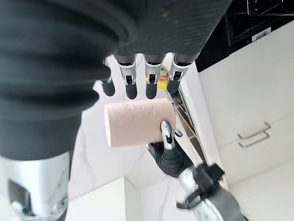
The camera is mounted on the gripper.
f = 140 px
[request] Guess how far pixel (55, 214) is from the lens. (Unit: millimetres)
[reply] Pixel (55, 214) sits about 84 mm away.
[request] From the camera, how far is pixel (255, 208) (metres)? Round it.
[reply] Close to 0.82 m.
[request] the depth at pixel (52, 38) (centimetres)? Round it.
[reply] The depth is 4 cm.
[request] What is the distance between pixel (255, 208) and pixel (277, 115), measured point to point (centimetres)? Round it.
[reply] I'd say 56 cm.
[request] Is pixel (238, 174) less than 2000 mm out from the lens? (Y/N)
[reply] Y
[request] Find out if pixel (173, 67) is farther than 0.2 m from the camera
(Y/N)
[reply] N
